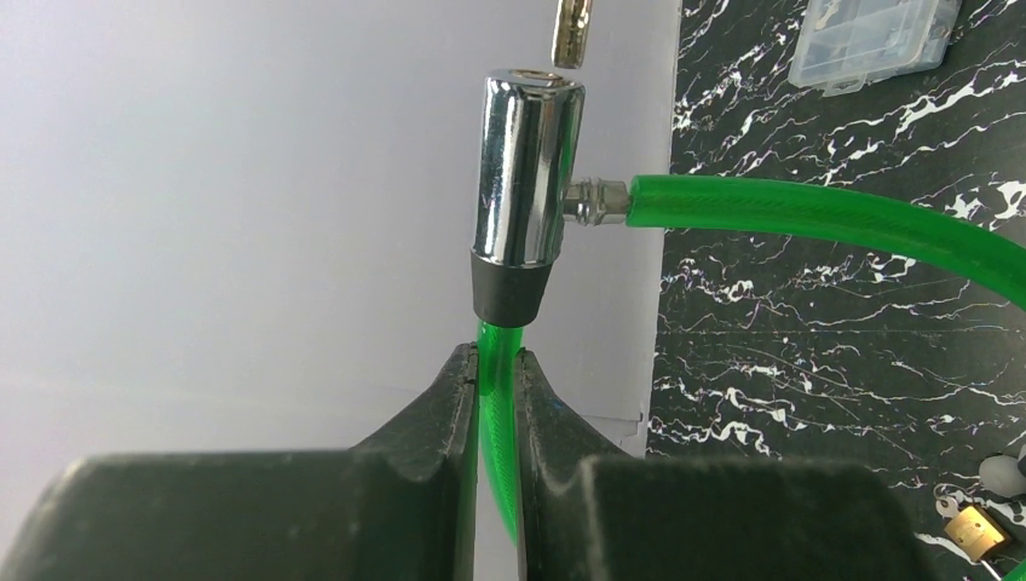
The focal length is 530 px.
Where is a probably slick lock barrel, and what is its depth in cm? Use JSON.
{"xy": [532, 99], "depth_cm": 10.0}
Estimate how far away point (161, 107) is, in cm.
65.8
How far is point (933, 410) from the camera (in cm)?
40.7
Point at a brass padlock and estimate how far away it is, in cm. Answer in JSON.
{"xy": [974, 531], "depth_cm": 35.9}
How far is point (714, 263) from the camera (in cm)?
69.6
